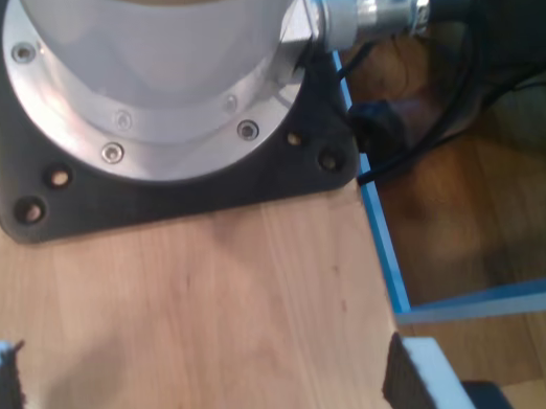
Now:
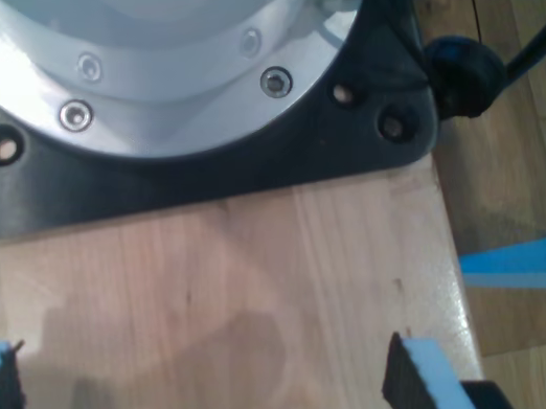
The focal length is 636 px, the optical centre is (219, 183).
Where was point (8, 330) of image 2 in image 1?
[60, 305]
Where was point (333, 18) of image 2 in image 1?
[285, 88]
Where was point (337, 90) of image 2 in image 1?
[290, 136]
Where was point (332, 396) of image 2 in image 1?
[290, 350]
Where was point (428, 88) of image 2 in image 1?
[352, 136]
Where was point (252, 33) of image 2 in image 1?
[231, 98]
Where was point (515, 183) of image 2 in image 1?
[466, 238]
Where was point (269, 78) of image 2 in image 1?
[243, 128]
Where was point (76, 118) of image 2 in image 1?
[112, 155]
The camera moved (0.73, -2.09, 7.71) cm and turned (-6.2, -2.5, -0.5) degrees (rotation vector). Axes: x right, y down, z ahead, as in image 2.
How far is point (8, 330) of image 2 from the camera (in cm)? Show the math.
Match in image 1: (60, 305)
Lens distortion: small
Without the rotation = (60, 305) rotated by (6.2, 2.5, 0.5) degrees = (91, 233)
Parallax in y = 233 - 330 = -97 px
Pixels from centre = 233 - 183 = 50 px
Depth = (focal length * move down - pixels from centre * move ahead) / parallax = (636 * (-2.09) - 50 * 7.71) / (-97) = (-1329.24 - 385.5) / (-97) = -1714.74 / (-97) = 17.7 cm
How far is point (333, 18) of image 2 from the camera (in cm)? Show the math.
Match in image 1: (285, 88)
Lens distortion: small
Without the rotation = (285, 88) rotated by (6.2, 2.5, 0.5) degrees = (316, 16)
Parallax in x = 316 - 333 = -17 px
Pixels from centre = 316 - 219 = 97 px
Depth = (focal length * move right - pixels from centre * move ahead) / parallax = (636 * 0.73 - 97 * 7.71) / (-17) = (464.28 - 747.87) / (-17) = -283.59 / (-17) = 16.7 cm
